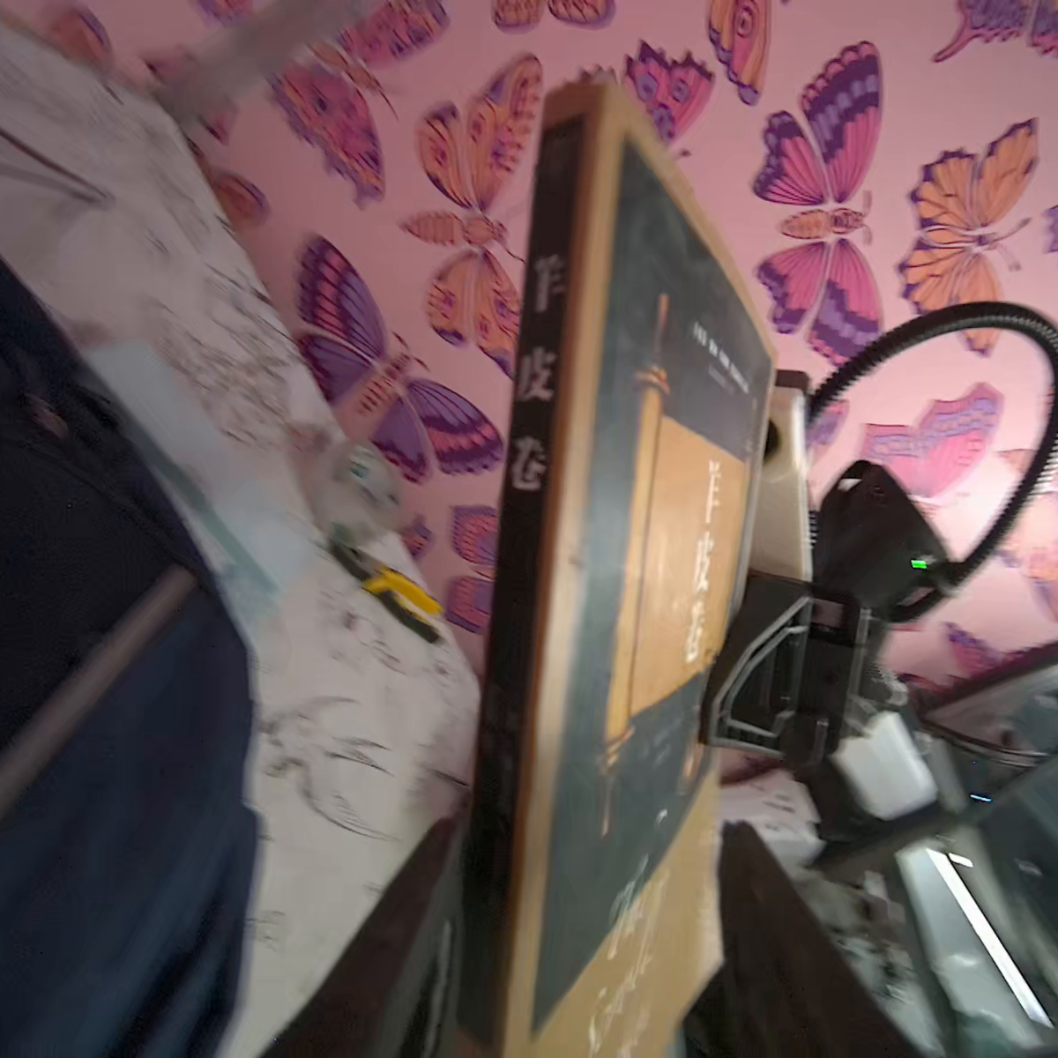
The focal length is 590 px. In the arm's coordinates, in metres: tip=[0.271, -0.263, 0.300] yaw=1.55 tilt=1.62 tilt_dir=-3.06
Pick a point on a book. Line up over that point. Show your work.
Book: at (603, 551)
Where the gripper would land: (570, 866)
Gap right in the image ≈ -0.036 m (measured in the arm's xy plane; from this camera angle, the point appears right of the landing spot)
Gap up in the image ≈ 0.015 m
Image right, in the arm's axes = (cos(yaw), sin(yaw)) = (cos(1.55), sin(1.55)) = (0.021, 1.000)
Image up, in the arm's axes = (-sin(yaw), cos(yaw)) = (-1.000, 0.021)
Move = gap right × image right + gap up × image up = -0.036 × (0.021, 1.000) + 0.015 × (-1.000, 0.021) = (-0.016, -0.036) m
New position = tip + move = (0.271, -0.263) + (-0.016, -0.036) = (0.255, -0.299) m
Distance to move = √((-0.016)² + (-0.036)²) = 0.039 m
Already lined up (within 0.02 m)? 0.039 ≥ 0.02, so no
